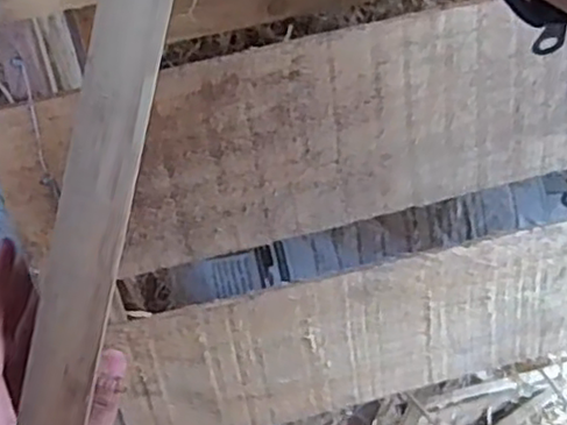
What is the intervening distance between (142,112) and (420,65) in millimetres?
144

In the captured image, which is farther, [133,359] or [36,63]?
[133,359]

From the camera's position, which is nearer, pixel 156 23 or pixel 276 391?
pixel 156 23

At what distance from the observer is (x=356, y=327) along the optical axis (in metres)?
0.403

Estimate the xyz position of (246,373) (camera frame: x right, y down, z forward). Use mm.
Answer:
(-20, 87, 400)

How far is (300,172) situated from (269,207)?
2.2cm

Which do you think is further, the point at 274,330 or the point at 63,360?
the point at 274,330

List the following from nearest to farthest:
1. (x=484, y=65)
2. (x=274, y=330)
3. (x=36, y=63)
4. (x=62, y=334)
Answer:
(x=62, y=334) → (x=36, y=63) → (x=484, y=65) → (x=274, y=330)

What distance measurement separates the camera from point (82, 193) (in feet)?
0.809

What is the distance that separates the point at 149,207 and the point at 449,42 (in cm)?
15.2

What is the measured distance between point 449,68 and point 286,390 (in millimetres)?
191

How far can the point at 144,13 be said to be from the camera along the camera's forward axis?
248mm

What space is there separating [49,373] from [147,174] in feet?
0.365

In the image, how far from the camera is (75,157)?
0.811 feet

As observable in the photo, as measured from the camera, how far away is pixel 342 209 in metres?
0.365

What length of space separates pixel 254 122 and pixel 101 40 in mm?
99

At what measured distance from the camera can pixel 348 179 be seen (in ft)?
1.178

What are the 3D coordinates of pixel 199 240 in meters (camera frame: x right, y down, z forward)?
(-0.040, 0.013, 0.354)

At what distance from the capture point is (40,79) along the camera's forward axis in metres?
0.307

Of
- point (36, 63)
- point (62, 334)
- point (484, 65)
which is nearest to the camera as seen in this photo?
point (62, 334)

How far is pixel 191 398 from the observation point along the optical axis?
15.73 inches

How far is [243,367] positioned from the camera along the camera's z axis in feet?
1.306

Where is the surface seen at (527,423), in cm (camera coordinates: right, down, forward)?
(20.9, 18.1, 64.8)
